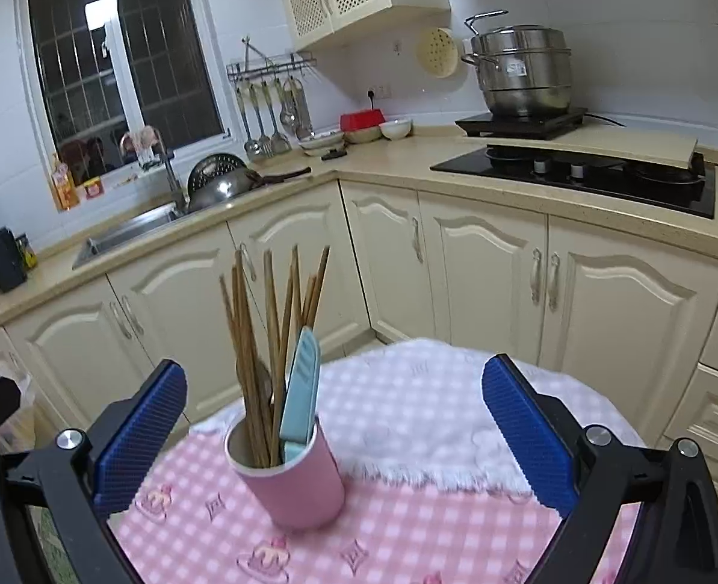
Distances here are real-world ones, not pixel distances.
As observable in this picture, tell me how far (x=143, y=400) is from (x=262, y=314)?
1.250m

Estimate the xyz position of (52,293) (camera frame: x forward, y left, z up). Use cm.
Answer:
(84.6, 92.6, -3.2)

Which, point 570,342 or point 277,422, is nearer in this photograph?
point 277,422

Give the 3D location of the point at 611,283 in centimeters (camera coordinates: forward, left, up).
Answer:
(62.1, -50.6, 0.4)

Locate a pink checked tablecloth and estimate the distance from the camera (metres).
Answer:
(380,564), 0.260 metres

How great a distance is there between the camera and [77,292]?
2.943 feet

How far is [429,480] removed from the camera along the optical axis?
0.326 meters

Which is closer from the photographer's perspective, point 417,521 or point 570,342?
point 417,521

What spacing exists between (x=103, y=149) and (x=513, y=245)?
1.669 meters

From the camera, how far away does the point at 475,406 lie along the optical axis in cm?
39.4

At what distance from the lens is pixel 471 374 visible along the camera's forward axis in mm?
437

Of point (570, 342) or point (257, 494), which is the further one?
point (570, 342)

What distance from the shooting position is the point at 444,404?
40.9 cm

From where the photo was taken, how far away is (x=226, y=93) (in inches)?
58.70

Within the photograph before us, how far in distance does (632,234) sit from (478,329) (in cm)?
56.4

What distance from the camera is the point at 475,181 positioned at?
0.842m

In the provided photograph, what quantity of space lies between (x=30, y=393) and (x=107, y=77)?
136.0cm

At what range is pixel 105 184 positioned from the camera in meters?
1.332
